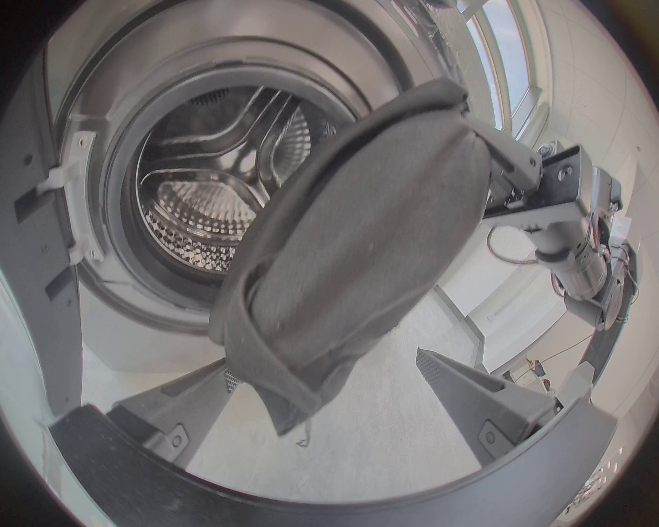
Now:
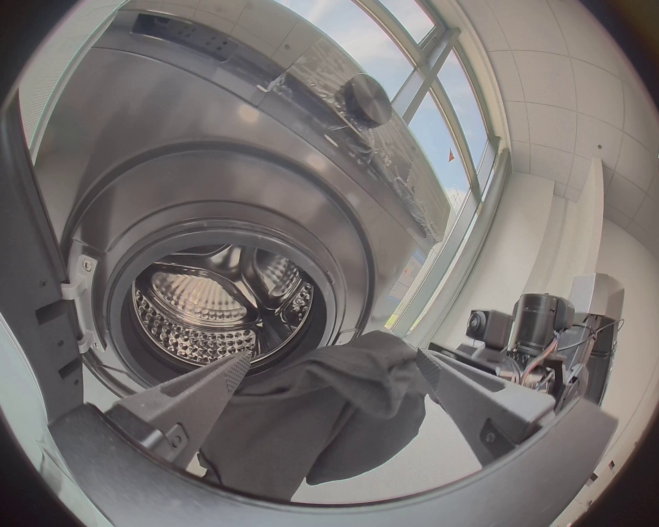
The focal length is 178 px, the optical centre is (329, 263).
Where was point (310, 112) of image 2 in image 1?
out of view
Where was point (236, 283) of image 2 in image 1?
[251, 187]
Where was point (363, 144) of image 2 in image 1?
[429, 17]
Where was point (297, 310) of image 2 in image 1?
hidden
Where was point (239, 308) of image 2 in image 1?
[254, 218]
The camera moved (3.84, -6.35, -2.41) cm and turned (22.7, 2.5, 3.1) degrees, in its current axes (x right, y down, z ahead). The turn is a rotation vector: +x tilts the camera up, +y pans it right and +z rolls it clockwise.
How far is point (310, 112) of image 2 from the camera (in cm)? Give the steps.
Match in image 1: out of view, so can't triangulate
Estimated depth ≈ 13.0 cm
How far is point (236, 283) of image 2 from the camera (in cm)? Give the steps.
Match in image 1: (251, 187)
Lens distortion: too large to triangulate
Estimated depth ≈ 46.4 cm
